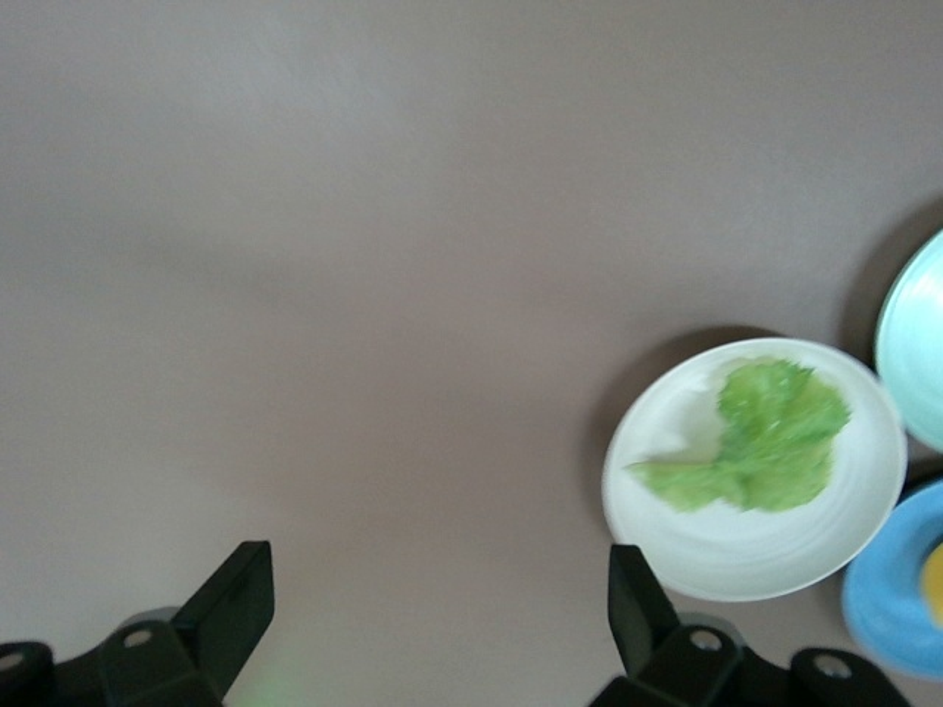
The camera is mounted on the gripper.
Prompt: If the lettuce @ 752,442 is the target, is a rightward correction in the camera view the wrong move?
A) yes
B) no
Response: B

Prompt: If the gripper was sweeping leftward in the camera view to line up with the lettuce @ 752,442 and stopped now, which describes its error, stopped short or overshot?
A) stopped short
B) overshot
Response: B

